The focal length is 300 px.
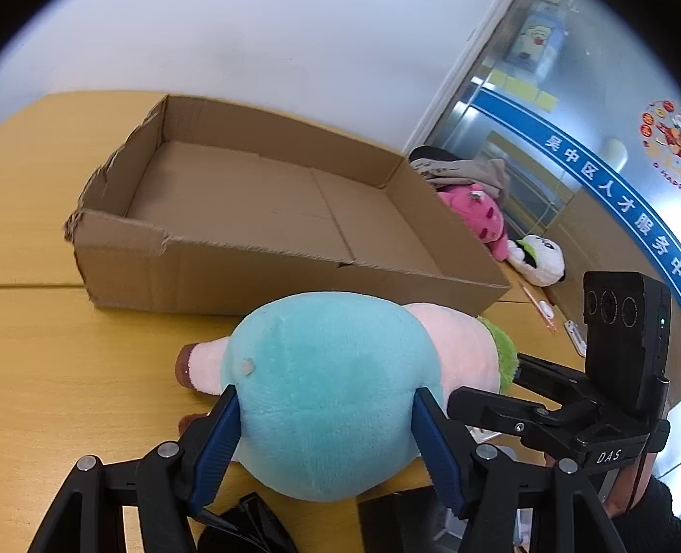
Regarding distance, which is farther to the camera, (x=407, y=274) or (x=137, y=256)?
(x=407, y=274)

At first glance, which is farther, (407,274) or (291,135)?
(291,135)

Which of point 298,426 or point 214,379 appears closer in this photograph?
point 298,426

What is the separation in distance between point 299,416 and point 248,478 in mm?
92

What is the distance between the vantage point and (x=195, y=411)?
156 millimetres

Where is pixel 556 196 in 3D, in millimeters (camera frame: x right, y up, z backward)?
(627, 250, -684)

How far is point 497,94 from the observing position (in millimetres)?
805

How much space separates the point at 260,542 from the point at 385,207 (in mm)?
470

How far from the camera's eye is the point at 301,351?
103 mm

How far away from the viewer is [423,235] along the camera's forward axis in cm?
44.5

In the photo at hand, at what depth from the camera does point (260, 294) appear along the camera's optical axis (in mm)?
198

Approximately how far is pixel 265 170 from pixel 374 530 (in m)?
0.440

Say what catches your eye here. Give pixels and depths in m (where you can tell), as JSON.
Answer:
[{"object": "wooden table", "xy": [32, 362]}, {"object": "white panda plush", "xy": [540, 260], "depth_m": 0.591}, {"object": "plush toy", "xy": [325, 392], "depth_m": 0.099}]

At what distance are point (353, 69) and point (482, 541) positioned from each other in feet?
3.292

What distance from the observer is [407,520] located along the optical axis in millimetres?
118

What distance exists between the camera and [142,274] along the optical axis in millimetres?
152

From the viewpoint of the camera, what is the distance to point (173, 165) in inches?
12.79

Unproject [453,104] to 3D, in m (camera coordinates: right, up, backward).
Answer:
(0.417, 0.641, -0.913)
